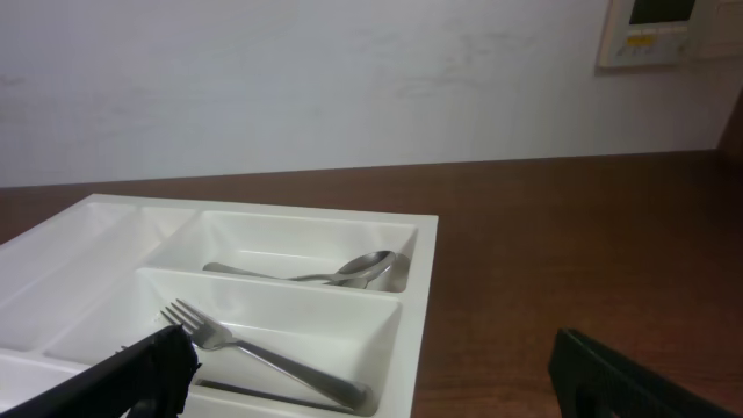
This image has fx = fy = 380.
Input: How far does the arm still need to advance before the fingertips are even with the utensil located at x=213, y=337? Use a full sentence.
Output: Depth-wise, along the approach, the utensil located at x=213, y=337 lies in front of the fingers by 7 inches.
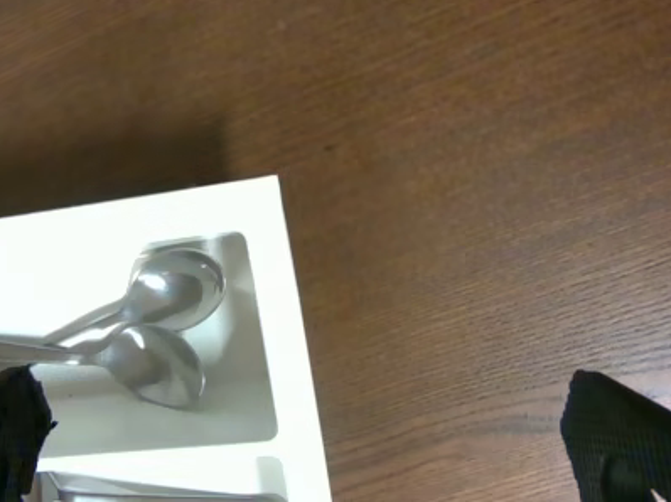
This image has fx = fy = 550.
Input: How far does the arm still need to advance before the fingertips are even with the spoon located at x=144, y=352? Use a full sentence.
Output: Depth-wise, along the approach, the spoon located at x=144, y=352 lies in front of the fingers by 6 inches.
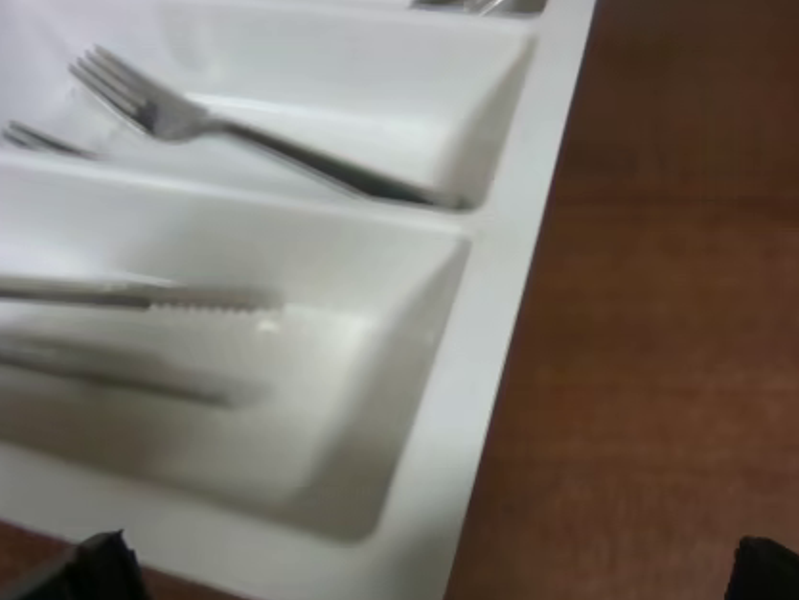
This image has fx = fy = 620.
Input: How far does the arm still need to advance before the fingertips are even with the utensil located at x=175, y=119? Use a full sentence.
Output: Depth-wise, along the approach, the utensil located at x=175, y=119 lies in front of the fingers by 9 inches.
